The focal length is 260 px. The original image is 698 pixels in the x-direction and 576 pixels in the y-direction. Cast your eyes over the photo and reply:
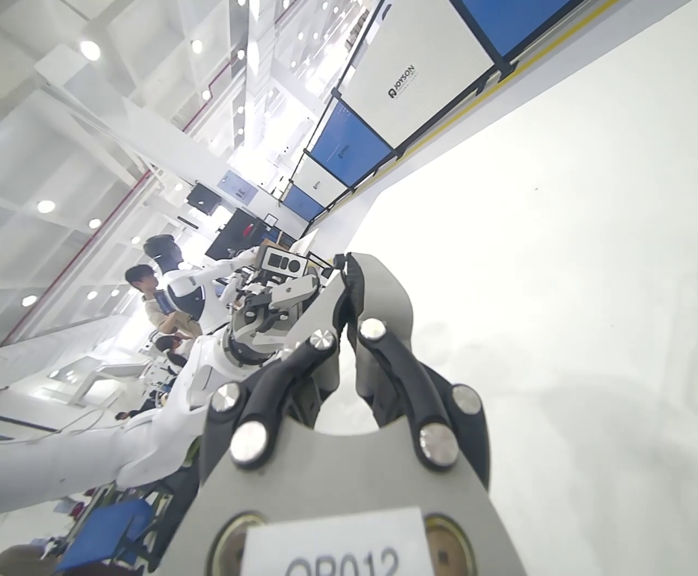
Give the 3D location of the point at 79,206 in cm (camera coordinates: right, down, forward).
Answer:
(-595.0, -144.8, 521.8)

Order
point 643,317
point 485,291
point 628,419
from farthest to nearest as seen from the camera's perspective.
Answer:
point 485,291
point 643,317
point 628,419

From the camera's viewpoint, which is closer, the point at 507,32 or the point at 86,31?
the point at 507,32

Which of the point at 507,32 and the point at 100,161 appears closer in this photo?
the point at 507,32

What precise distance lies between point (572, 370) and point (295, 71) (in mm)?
7597

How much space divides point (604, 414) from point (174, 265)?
6.440ft

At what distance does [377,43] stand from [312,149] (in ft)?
6.08

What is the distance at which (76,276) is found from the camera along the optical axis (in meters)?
5.45

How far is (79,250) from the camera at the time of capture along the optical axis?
5.53 metres

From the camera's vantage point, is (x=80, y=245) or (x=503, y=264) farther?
(x=80, y=245)

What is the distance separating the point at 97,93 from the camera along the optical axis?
167.16 inches

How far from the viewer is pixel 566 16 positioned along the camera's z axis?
160.3 cm

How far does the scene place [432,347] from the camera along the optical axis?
302 mm

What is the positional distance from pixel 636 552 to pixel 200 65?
8.17 meters

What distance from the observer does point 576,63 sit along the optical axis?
1.33 m

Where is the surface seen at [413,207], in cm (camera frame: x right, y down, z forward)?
(13.8, -15.2, 56.0)

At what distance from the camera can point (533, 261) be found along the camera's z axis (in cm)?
25.8

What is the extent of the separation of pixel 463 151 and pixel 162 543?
8.682 feet

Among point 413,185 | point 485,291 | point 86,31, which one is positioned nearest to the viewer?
point 485,291

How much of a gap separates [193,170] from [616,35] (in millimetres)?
6075

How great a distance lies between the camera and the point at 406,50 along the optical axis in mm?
2160

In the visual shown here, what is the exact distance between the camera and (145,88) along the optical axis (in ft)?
16.86

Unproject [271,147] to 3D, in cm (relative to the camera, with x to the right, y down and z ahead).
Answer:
(-208.3, -324.4, 624.3)
